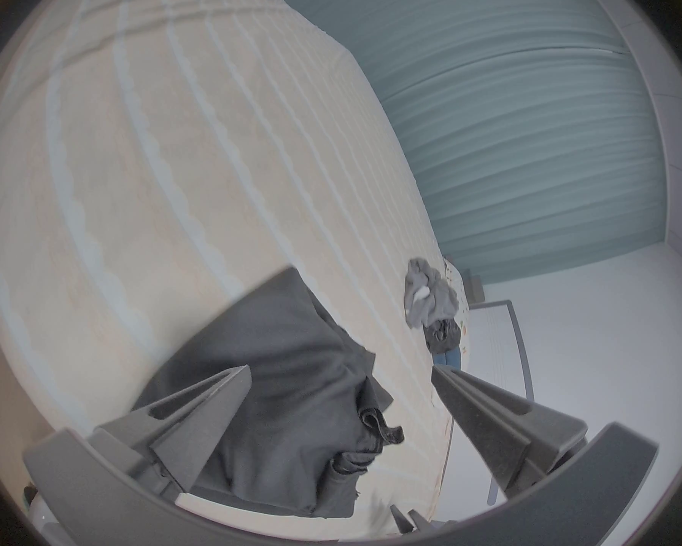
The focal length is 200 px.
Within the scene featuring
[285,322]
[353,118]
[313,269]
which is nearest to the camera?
[285,322]

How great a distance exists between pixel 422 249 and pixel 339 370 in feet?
2.288

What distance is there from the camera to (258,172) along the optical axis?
7.71 inches

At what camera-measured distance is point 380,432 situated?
0.721 feet

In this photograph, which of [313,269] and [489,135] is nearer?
[313,269]

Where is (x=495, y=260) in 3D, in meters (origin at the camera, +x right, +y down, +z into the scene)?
(1.317, -0.106, 1.421)

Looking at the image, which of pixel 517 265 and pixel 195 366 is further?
pixel 517 265

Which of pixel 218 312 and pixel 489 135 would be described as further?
pixel 489 135

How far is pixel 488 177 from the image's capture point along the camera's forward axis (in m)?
1.125

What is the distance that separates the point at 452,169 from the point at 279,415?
1.628m

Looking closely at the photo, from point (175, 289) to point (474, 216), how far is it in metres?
1.730

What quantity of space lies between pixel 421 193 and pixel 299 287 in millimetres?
1520

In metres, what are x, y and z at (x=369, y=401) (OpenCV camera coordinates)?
(0.037, 0.167, 0.229)

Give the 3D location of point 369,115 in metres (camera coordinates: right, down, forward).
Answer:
(0.110, -0.603, 0.629)

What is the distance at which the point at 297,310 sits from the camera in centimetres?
17.5

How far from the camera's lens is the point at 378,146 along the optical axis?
594 mm

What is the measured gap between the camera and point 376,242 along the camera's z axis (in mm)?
404

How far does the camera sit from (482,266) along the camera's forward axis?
4.926 ft

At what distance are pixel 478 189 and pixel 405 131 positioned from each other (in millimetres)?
678

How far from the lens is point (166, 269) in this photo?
0.113 metres

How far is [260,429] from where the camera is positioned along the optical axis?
123 mm

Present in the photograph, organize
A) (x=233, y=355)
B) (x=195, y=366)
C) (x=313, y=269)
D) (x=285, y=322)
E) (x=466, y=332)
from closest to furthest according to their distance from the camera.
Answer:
1. (x=195, y=366)
2. (x=233, y=355)
3. (x=285, y=322)
4. (x=313, y=269)
5. (x=466, y=332)

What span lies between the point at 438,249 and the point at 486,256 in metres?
0.631
